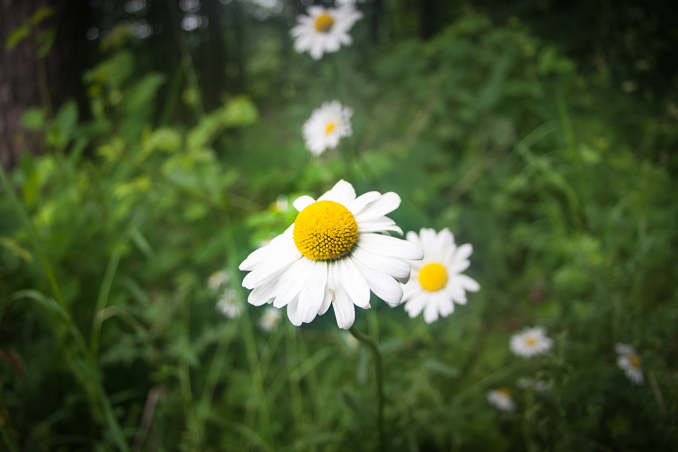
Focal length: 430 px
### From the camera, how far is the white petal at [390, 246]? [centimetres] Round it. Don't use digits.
ten centimetres

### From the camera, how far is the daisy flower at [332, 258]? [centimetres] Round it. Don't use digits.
eleven centimetres

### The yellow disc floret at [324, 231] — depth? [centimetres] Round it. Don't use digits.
ten centimetres

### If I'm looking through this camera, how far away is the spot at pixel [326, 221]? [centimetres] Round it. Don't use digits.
ten centimetres

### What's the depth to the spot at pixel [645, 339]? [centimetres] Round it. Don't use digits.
sixteen centimetres

